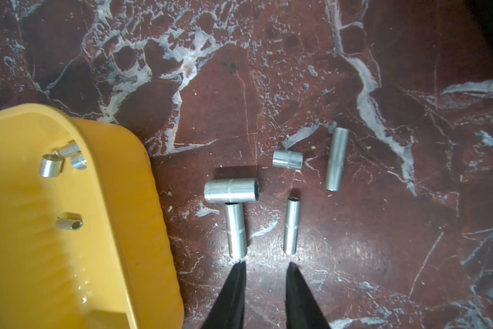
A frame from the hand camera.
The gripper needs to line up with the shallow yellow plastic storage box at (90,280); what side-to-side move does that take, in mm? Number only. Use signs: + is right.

-209

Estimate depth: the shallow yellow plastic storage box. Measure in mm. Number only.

226

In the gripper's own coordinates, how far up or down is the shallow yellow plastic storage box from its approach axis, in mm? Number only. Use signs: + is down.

+129

